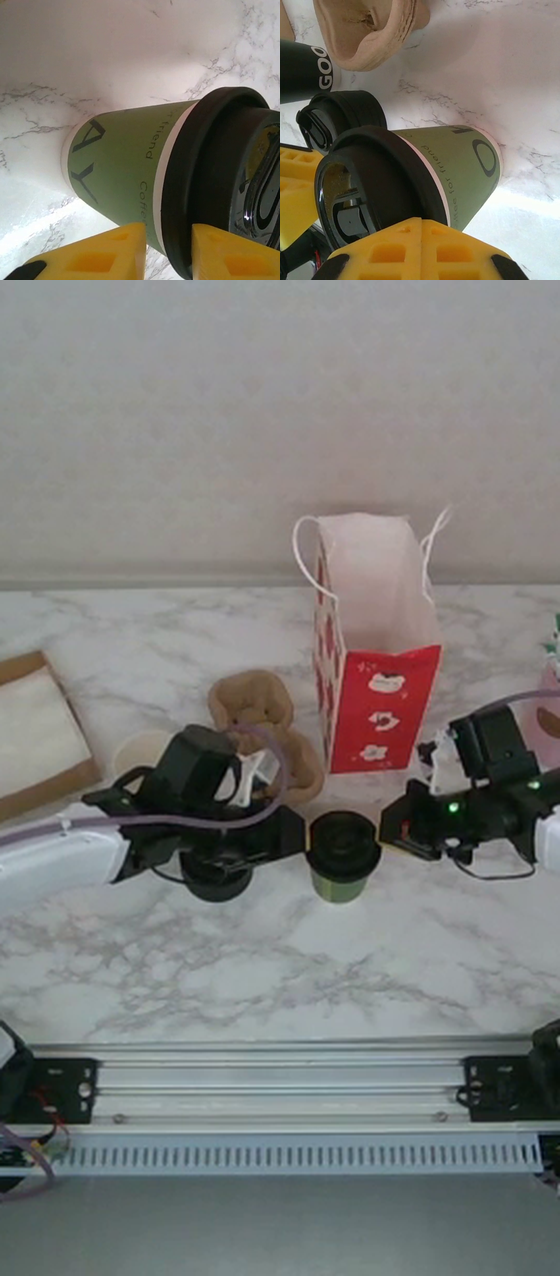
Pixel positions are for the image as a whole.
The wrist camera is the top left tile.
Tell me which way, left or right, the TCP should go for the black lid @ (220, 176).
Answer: I'm going with right.
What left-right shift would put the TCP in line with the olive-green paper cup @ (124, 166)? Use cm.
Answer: About 1.9 centimeters left.
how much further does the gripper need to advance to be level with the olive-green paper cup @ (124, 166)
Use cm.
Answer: 2.5 centimeters from the fingertips.
